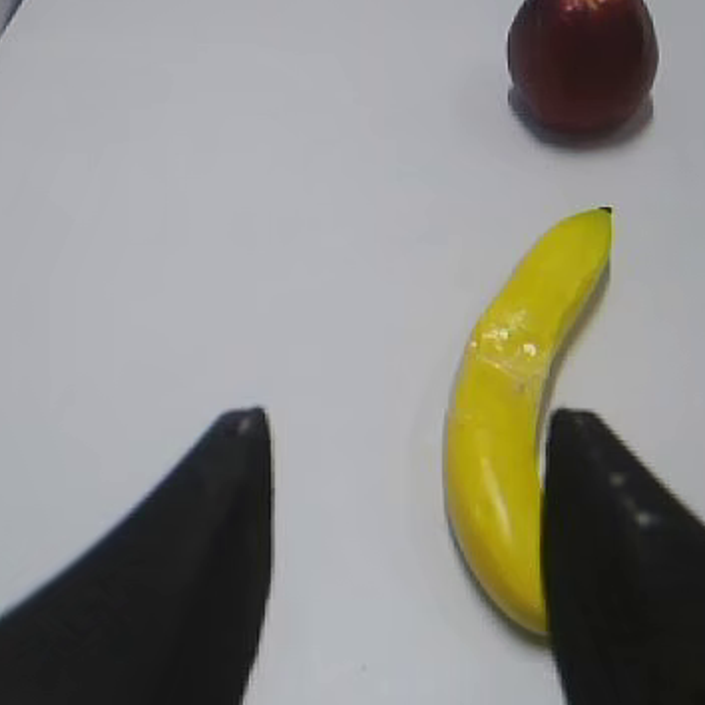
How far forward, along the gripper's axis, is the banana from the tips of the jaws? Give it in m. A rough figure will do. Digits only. 0.22
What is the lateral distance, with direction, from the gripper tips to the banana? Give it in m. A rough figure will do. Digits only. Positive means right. +0.05
